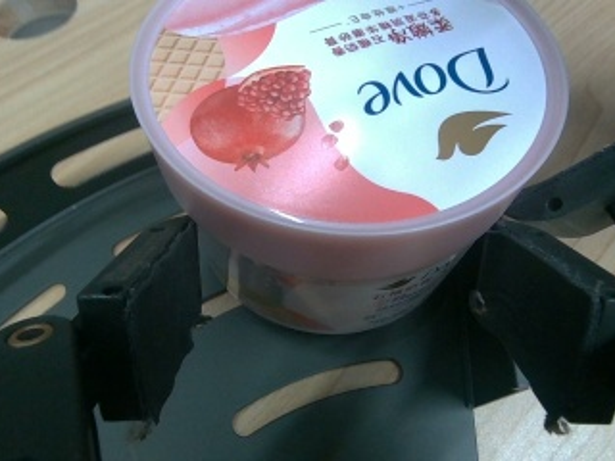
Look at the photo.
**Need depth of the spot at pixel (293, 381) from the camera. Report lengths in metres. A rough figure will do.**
0.14 metres from the camera.

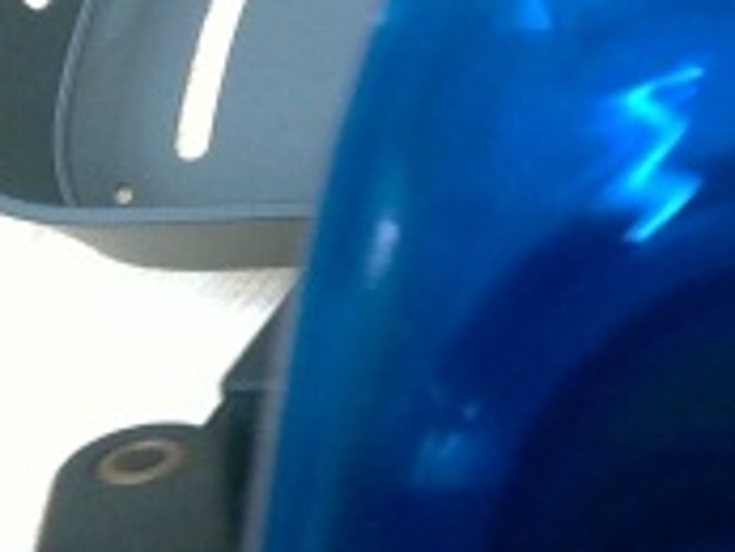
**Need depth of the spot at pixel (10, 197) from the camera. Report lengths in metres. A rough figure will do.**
0.17 metres from the camera.

